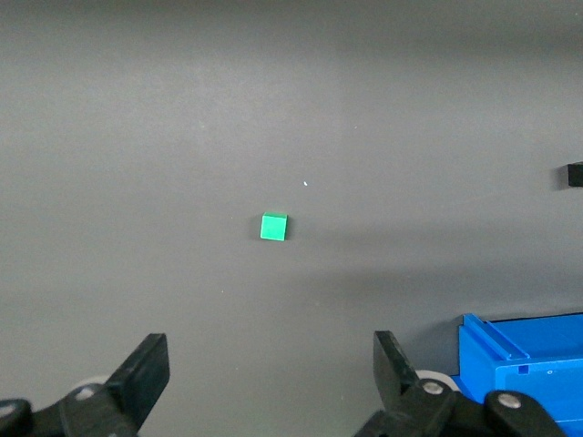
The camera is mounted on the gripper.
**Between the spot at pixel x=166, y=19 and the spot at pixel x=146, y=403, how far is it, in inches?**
21.6 in

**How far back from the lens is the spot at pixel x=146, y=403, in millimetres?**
129 mm

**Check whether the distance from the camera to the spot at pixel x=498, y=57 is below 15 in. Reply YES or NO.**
NO

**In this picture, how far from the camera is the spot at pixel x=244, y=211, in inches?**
22.3 in

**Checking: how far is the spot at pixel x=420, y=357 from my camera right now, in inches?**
24.1 in

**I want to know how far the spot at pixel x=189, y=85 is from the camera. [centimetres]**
53.2 cm

